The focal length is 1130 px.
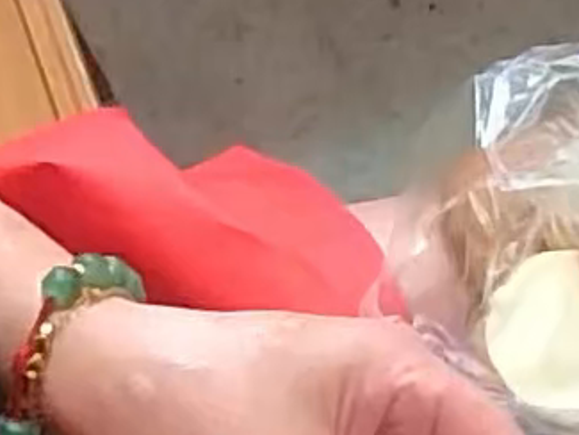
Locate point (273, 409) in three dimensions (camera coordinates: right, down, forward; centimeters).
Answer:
(-0.4, 4.4, 26.5)

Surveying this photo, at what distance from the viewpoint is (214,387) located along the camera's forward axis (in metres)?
0.269

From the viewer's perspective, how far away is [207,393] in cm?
26.8

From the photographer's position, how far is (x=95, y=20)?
1.201m

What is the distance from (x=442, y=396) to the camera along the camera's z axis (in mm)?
273

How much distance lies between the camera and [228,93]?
1.138 meters

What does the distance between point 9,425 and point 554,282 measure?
26.7 cm

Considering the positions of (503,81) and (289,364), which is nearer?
(289,364)

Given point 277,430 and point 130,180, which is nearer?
point 277,430

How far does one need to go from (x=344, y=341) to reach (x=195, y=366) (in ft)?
0.121

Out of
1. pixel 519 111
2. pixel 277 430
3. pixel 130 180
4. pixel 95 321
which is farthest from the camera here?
pixel 130 180

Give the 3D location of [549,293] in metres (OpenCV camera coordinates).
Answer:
(0.111, 0.033, 0.479)

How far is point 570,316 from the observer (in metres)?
0.471

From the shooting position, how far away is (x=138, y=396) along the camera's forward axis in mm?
274

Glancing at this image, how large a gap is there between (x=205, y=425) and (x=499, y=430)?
0.233ft

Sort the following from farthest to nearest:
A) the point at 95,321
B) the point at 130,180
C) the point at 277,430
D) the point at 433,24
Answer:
the point at 433,24
the point at 130,180
the point at 95,321
the point at 277,430

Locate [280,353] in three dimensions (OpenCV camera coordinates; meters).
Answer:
(-0.002, 0.033, 0.275)

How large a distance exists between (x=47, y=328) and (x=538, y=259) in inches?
10.46

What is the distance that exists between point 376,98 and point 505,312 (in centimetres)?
66.6

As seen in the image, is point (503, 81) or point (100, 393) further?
point (503, 81)

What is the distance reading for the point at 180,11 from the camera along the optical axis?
1.198 meters

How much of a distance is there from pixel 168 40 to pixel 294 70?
0.462 ft

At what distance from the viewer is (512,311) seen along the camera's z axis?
477 mm
